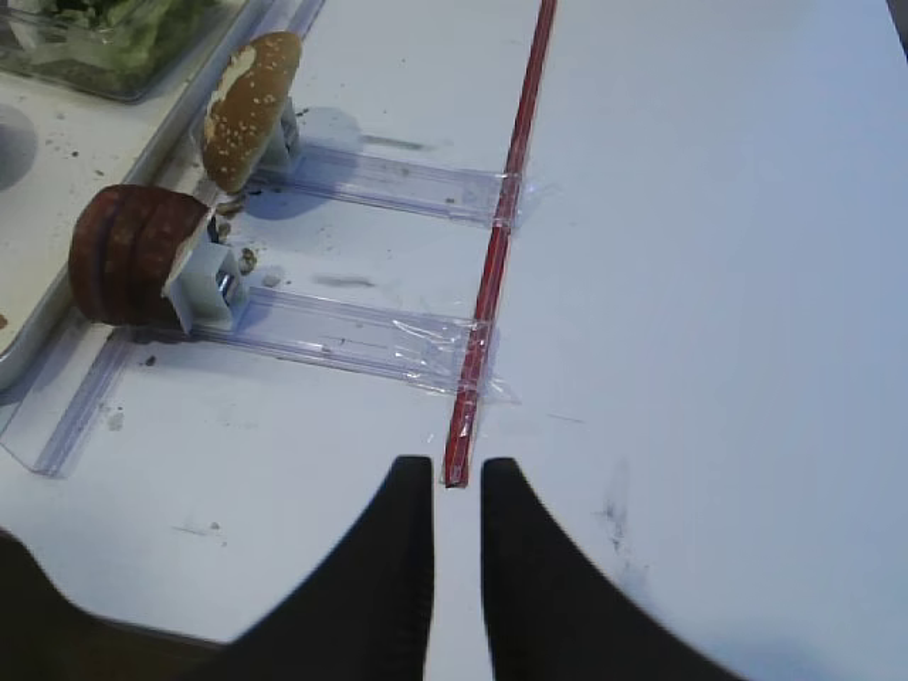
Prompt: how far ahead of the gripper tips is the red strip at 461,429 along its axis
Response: Looks like 17.4 cm.

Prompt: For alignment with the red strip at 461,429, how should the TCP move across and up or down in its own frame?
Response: Go 0.3 cm right and 8.8 cm down.

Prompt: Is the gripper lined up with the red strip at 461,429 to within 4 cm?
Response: no

